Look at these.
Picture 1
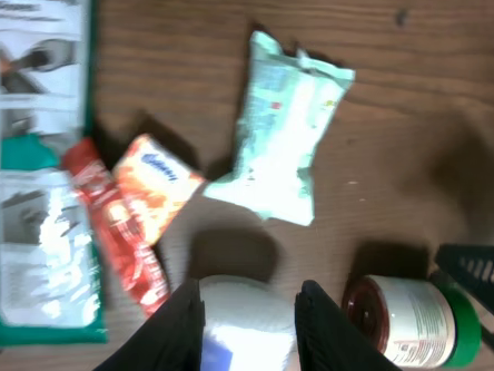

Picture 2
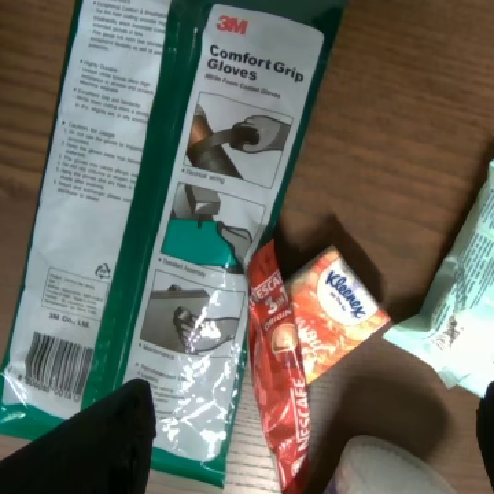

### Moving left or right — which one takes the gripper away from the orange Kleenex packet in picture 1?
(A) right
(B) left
A

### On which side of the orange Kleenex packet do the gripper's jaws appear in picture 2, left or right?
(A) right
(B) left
B

